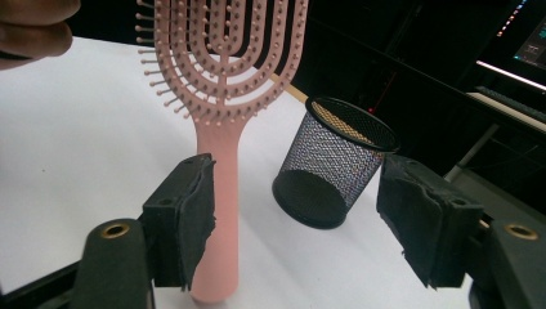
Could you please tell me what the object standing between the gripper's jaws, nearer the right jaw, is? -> It is a black mesh pen holder.
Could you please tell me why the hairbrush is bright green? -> The hairbrush is actually pink, not bright green.
Please identify which of the cup near (335, 160) and pixel (44, 102) is nearest the camera. -> The cup near (335, 160)
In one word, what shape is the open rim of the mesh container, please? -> Round
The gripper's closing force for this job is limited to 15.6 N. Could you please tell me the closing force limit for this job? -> 15.6 N
